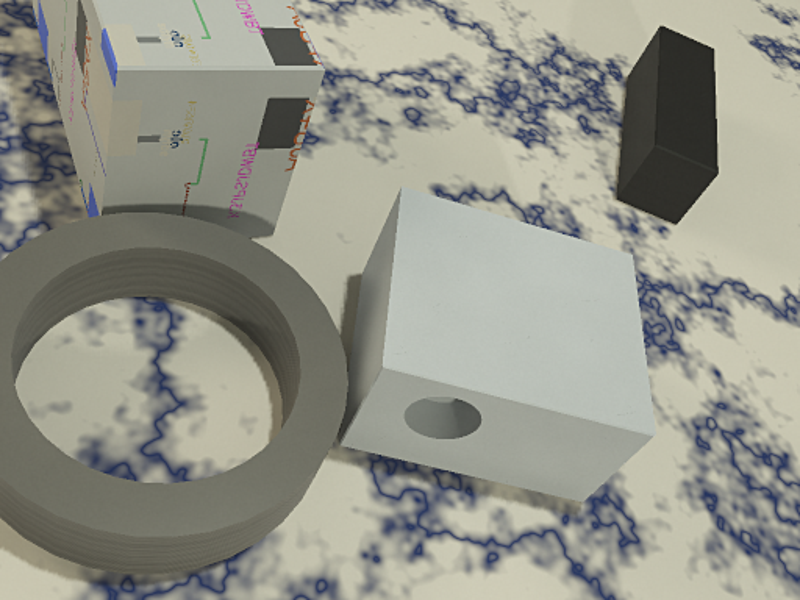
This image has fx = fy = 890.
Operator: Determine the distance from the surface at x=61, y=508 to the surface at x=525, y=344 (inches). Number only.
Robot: 5
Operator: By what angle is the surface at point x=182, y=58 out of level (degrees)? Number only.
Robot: 1
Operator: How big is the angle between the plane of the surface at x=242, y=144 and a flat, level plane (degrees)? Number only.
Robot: 90
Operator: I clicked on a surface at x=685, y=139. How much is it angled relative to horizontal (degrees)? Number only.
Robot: 0
